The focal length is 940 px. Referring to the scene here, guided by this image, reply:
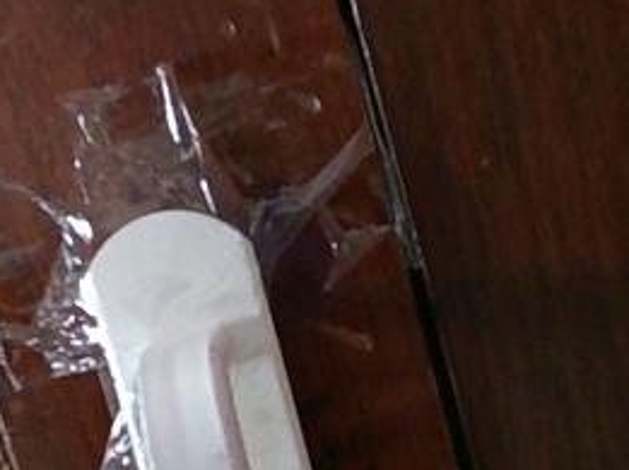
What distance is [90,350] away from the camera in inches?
6.80

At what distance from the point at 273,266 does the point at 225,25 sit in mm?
44

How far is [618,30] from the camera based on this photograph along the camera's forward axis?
178 millimetres

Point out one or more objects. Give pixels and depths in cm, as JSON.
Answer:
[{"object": "white handle", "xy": [225, 461], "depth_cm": 14.2}]

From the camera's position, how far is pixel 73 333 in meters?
0.173

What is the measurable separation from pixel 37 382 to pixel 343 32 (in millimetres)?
86

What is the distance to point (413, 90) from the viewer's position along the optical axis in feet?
0.575

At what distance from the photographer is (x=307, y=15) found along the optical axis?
0.173 meters

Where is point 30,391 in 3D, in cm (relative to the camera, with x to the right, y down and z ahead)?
(-5.3, 2.9, 17.3)

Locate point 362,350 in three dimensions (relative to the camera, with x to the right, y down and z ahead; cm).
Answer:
(0.9, 2.2, 17.6)

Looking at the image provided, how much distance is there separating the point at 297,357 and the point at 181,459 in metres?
0.039

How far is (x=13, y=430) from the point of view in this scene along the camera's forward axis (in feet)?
0.568

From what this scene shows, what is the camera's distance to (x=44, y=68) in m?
0.171

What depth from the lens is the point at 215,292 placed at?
16.7 cm
